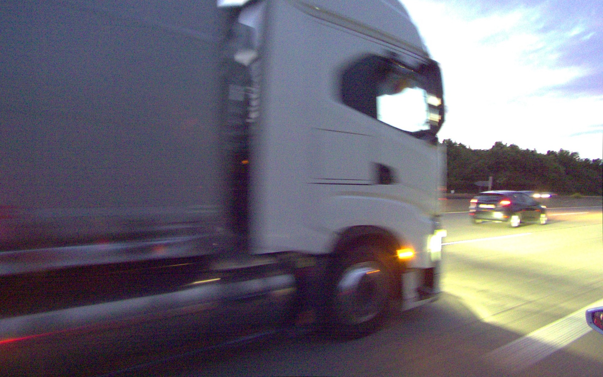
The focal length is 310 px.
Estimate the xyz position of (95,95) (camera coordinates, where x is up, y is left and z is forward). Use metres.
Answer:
(0.55, 1.26, 1.87)

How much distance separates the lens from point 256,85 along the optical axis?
2343 mm

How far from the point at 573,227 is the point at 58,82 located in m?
17.0

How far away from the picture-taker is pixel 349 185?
2.95 metres

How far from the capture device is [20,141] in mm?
1693

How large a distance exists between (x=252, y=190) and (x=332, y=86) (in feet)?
3.35

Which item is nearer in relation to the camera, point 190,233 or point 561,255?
point 190,233

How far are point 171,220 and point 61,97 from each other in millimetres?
910

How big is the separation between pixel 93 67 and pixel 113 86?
0.13 m

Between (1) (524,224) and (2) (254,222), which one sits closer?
(2) (254,222)

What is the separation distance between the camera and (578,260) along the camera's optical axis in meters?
6.78

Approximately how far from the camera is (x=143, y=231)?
6.55 feet

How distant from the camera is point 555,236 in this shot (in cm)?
1025

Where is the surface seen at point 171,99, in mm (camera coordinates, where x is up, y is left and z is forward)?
(587, 883, 2065)

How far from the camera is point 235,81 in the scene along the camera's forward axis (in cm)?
226

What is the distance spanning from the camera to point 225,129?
2.27 meters

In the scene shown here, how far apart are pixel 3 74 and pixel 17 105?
158mm

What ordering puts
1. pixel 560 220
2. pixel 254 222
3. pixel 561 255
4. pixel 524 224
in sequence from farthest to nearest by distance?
pixel 560 220 > pixel 524 224 > pixel 561 255 > pixel 254 222

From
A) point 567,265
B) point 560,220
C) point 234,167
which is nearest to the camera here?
point 234,167

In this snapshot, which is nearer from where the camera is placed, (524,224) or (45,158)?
(45,158)

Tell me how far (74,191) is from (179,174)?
0.59 meters

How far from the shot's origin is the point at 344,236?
9.58 feet

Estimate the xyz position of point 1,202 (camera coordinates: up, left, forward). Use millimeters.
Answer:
(-60, 1595, 1631)
